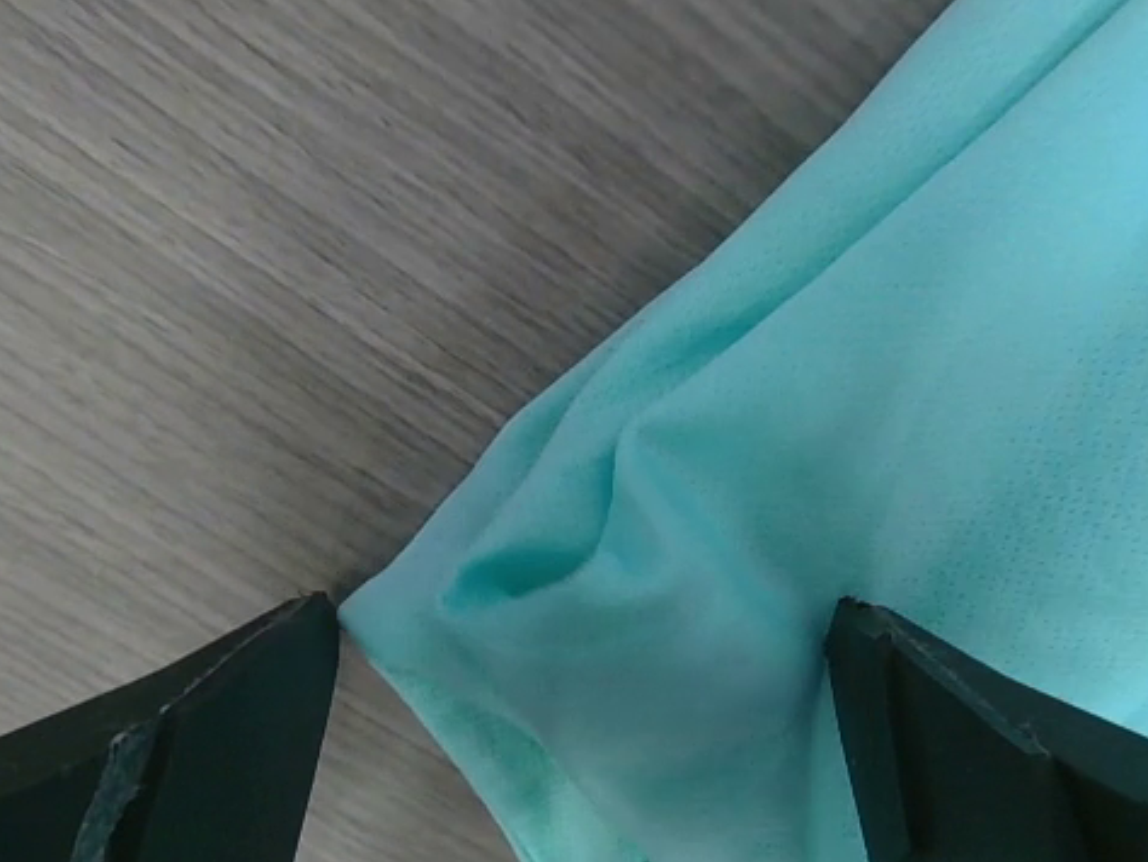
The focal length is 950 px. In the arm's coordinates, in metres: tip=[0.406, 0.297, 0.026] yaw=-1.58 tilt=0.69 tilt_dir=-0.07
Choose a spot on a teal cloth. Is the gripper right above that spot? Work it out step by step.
Teal cloth: at (1020, 381)
Spot straight below the gripper: (584, 626)
Offset right in the image ≈ 0.065 m
Offset up in the image ≈ 0.039 m
Image right, in the arm's axes = (cos(yaw), sin(yaw)) = (cos(-1.58), sin(-1.58)) = (-0.009, -1.000)
Image up, in the arm's axes = (-sin(yaw), cos(yaw)) = (1.000, -0.009)
Move = offset right · image right + offset up · image up = 0.065 · (-0.009, -1.000) + 0.039 · (1.000, -0.009) = (0.038, -0.065) m
New position = tip + move = (0.406, 0.297) + (0.038, -0.065) = (0.444, 0.232) m
Length of the move = √(0.038² + (-0.065)²) = 0.075 m
Lined up (within 0.02 m)? 0.075 ≥ 0.02, so no
